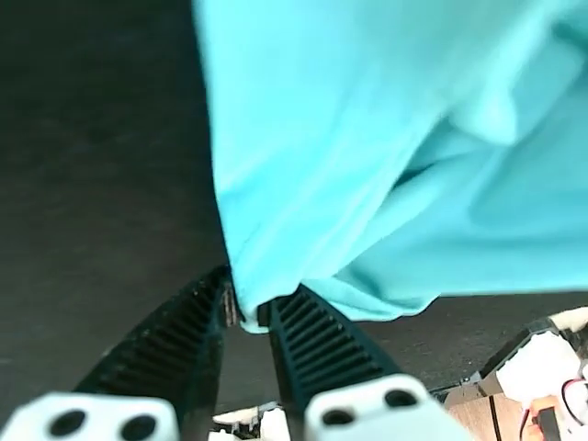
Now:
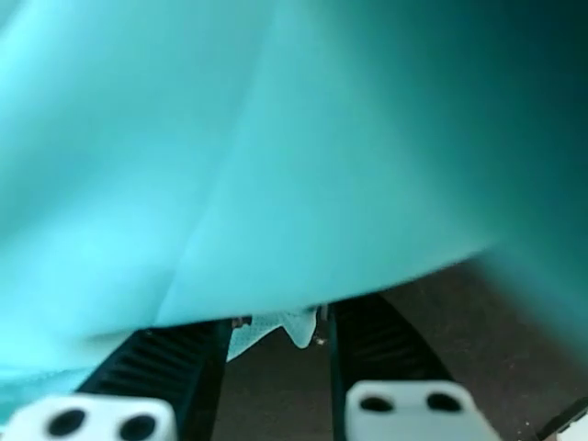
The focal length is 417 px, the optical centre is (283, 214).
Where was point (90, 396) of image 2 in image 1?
on the gripper
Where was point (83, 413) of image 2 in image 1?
on the gripper
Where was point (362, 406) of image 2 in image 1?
on the gripper
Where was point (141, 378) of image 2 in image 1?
on the gripper
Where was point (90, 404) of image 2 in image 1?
on the gripper
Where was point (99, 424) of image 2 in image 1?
on the gripper
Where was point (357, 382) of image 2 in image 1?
on the gripper
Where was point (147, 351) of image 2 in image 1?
on the gripper
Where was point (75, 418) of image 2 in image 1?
on the gripper
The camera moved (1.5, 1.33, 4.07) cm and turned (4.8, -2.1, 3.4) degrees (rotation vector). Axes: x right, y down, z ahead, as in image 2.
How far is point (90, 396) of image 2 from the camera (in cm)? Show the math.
In image 1: it moves with the camera, so can't triangulate
Depth ≈ 7.6 cm
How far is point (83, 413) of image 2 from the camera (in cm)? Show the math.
In image 1: it moves with the camera, so can't triangulate
Depth ≈ 7.0 cm
